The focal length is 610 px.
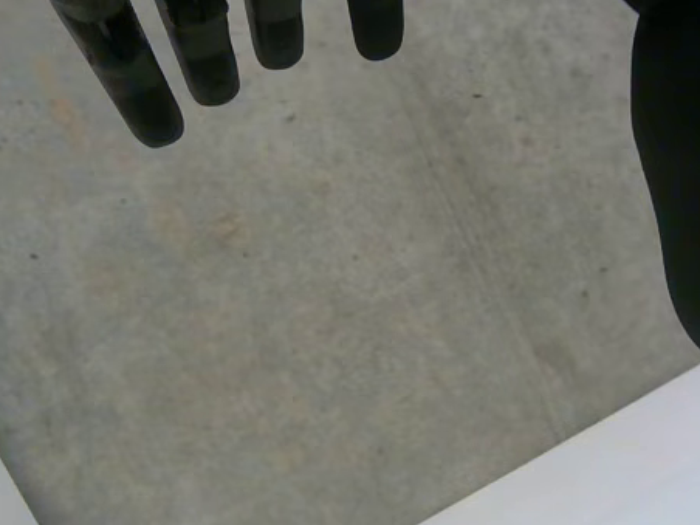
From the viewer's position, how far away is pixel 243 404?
69.2cm

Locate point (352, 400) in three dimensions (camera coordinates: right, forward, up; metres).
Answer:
(0.004, 0.705, -0.161)

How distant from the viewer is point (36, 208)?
0.66m

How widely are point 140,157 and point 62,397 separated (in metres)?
0.27

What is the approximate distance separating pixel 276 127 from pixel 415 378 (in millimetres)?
329

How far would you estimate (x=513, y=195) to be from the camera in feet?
2.37

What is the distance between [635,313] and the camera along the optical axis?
74.0cm

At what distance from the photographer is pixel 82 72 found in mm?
666

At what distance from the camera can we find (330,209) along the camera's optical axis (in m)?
0.70

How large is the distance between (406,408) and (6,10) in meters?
0.61

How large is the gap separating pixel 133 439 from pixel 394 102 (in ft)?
1.56

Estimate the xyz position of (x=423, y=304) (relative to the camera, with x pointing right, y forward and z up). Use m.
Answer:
(0.087, 0.711, -0.049)

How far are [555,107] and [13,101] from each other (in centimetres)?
60.2

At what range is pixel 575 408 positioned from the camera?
73.3 centimetres

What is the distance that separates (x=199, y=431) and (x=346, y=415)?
0.17 metres

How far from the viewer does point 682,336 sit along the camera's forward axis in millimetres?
747

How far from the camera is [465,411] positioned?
0.72m

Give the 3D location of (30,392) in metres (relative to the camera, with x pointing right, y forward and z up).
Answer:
(-0.341, 0.668, -0.140)
